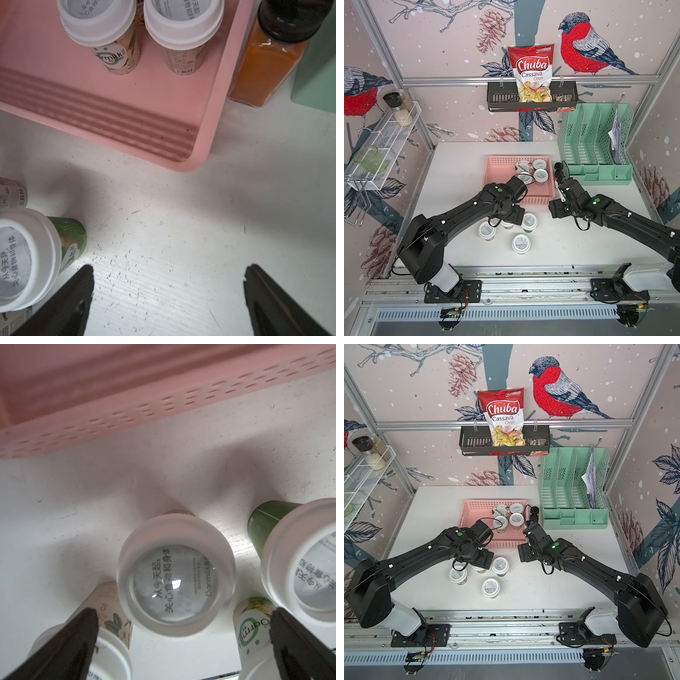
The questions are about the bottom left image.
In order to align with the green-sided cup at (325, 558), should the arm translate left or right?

right

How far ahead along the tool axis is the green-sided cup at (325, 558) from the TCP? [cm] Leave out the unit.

2.0

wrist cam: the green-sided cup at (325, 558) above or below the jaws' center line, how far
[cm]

up by 1.6

